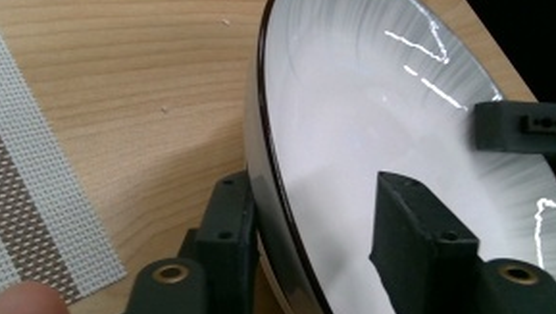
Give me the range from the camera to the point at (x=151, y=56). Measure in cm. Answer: approximately 17.8 centimetres
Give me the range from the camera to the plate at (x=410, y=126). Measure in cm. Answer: approximately 20.3 centimetres
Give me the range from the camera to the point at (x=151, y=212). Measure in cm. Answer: approximately 14.3 centimetres
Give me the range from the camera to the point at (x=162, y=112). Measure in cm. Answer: approximately 16.7 centimetres
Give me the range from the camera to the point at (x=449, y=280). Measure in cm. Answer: approximately 7.2 centimetres
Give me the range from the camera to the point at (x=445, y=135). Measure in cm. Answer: approximately 20.8 centimetres
